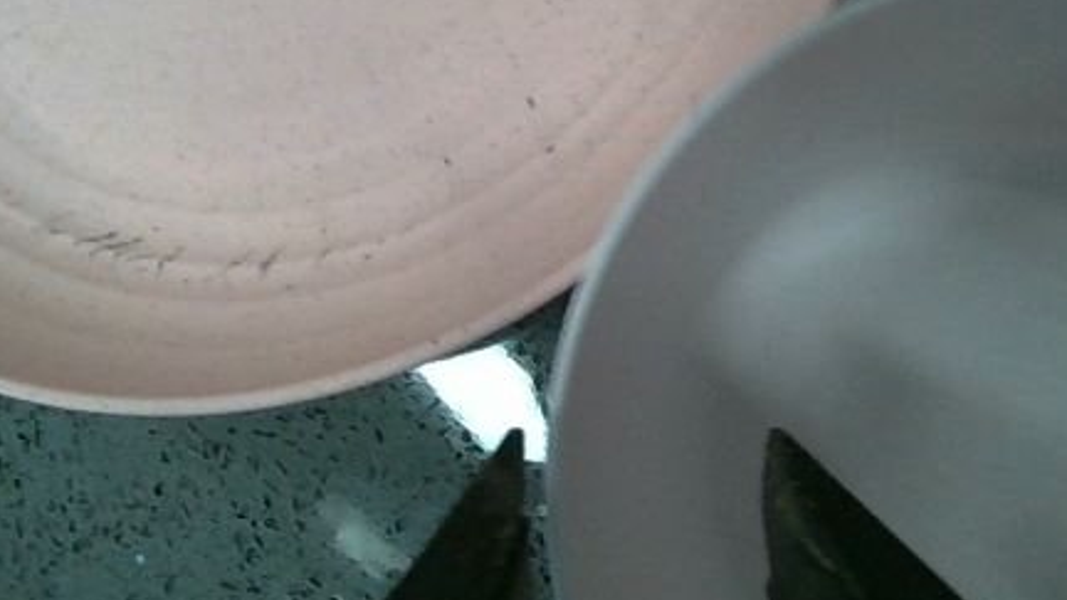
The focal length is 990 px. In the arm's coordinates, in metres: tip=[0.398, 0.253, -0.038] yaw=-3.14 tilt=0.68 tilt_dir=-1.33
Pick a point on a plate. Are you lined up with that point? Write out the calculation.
Plate: pixel (216, 55)
Going straight down, the gripper lands at: (655, 425)
Offset right in the image: about -0.075 m
Offset up in the image: about 0.060 m
Image right, in the arm's axes = (cos(yaw), sin(yaw)) = (cos(-3.14), sin(-3.14)) = (-1.000, -0.002)
Image up, in the arm's axes = (-sin(yaw), cos(yaw)) = (0.002, -1.000)
Move = offset right * image right + offset up * image up = -0.075 * (-1.000, -0.002) + 0.060 * (0.002, -1.000) = (0.075, -0.060) m
Goal = tip + move = (0.398, 0.253) + (0.075, -0.060) = (0.473, 0.193) m
Distance to move = sqrt(0.075^2 + (-0.060)^2) = 0.096 m
Lined up (within 0.02 m)? 0.096 >= 0.02, so no
